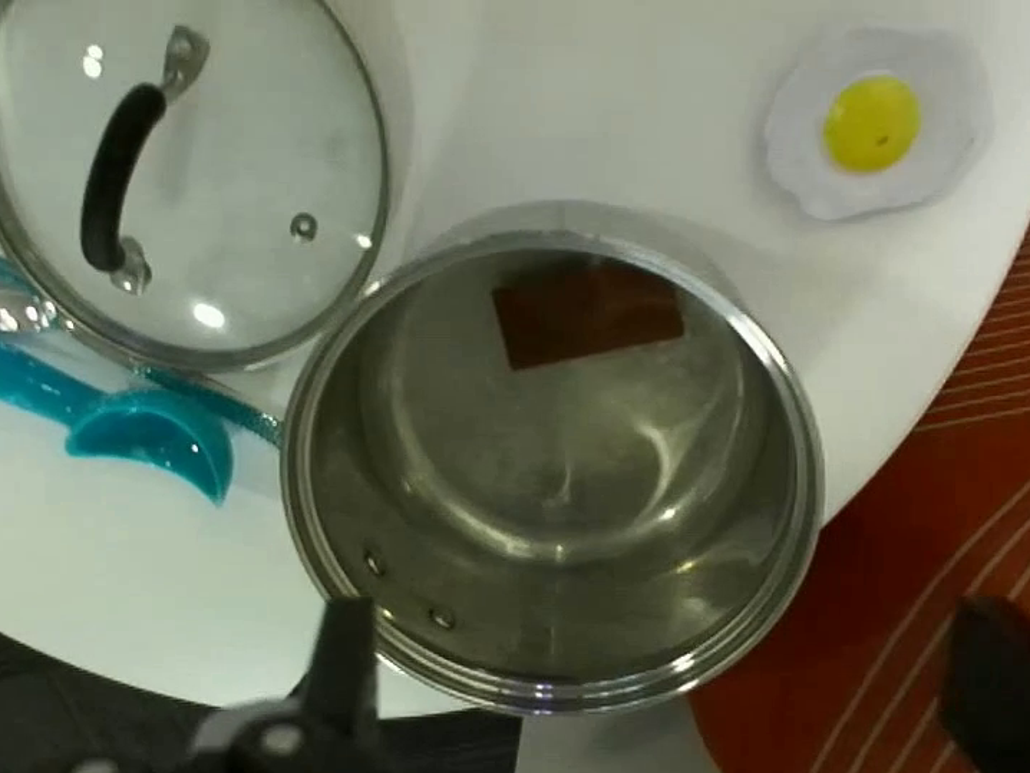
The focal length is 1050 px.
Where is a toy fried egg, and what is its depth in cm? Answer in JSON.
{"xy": [875, 126], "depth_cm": 36.3}
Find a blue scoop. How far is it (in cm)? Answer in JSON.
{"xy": [6, 376], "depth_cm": 44.4}
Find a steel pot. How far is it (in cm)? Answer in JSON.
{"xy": [555, 473], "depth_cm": 45.1}
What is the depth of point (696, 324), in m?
0.409
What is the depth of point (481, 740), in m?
1.459
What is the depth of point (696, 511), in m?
0.438
